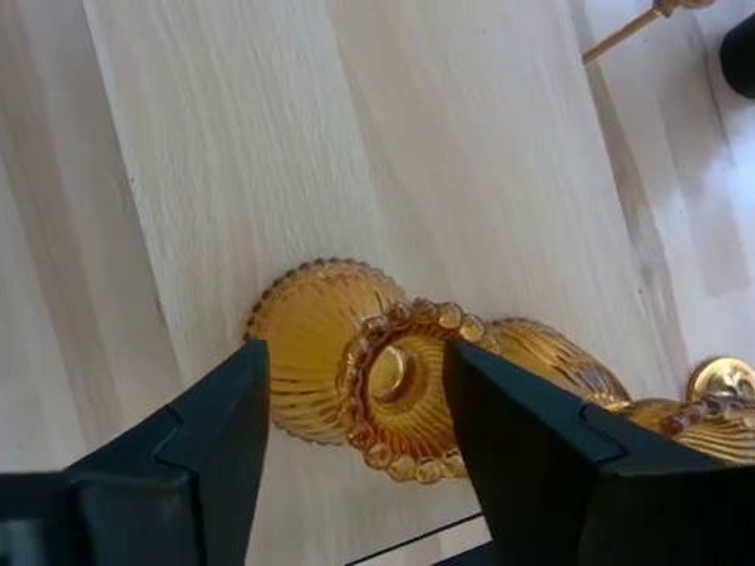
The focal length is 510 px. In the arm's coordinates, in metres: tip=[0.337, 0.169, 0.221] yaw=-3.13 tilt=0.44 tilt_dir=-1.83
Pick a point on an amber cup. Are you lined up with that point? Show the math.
Amber cup: at (394, 387)
Going straight down, the gripper lands at: (329, 346)
Gap right in the image ~ 0.016 m
Gap up in the image ~ -0.011 m
Image right, in the arm's axes = (cos(yaw), sin(yaw)) = (cos(-3.13), sin(-3.13)) = (-1.000, -0.012)
Image up, in the arm's axes = (-sin(yaw), cos(yaw)) = (0.012, -1.000)
Move = gap right * image right + gap up * image up = 0.016 * (-1.000, -0.012) + (-0.011) * (0.012, -1.000) = (-0.016, 0.011) m
Goal = tip + move = (0.337, 0.169) + (-0.016, 0.011) = (0.321, 0.180) m
Distance to move = sqrt((-0.016)**2 + 0.011**2) = 0.019 m
Lined up (within 0.02 m)? 0.019 < 0.02, so yes
